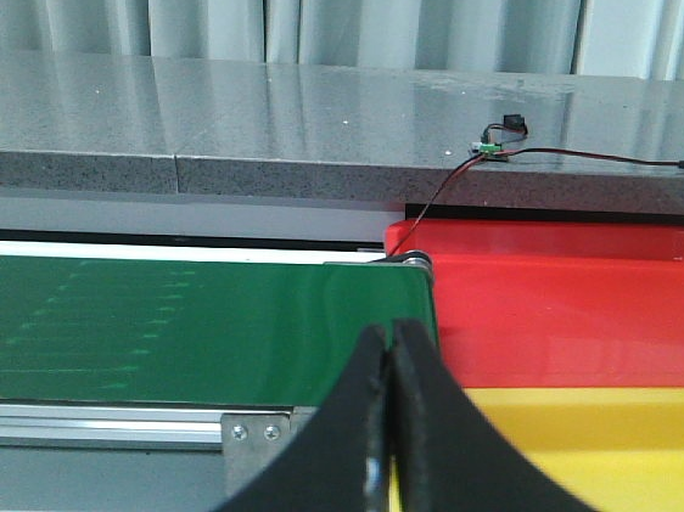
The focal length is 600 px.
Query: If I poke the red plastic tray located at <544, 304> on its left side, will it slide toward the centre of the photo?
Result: No.
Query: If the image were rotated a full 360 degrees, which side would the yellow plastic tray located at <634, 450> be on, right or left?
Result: Right.
